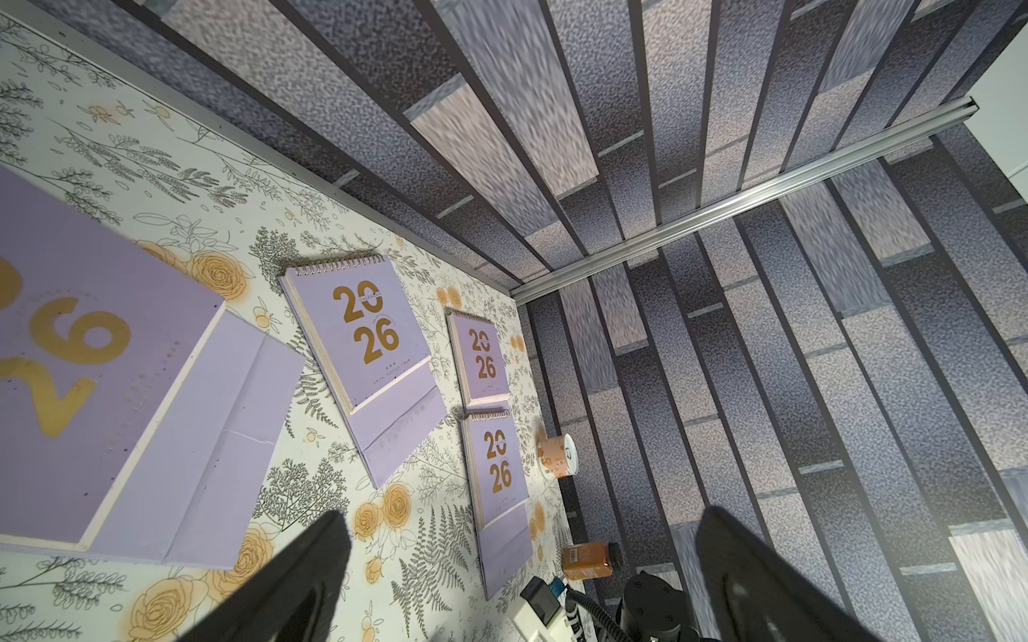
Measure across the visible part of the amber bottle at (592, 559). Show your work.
Actual size ≈ 11.2 cm
Opposite edges: (562, 564), (622, 556)
Size in the image = √((622 − 562)² + (564 − 556)²) = 61 px
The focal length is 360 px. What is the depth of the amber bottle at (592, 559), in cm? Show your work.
Distance = focal length × actual size / size in the image = 360 × 11.2 / 61 = 66.1 cm
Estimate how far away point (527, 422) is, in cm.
74.8
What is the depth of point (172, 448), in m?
0.226
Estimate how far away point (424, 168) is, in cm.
49.4
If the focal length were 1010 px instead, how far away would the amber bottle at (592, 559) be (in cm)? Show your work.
Distance = focal length × actual size / size in the image = 1010 × 11.2 / 61 = 185.4 cm
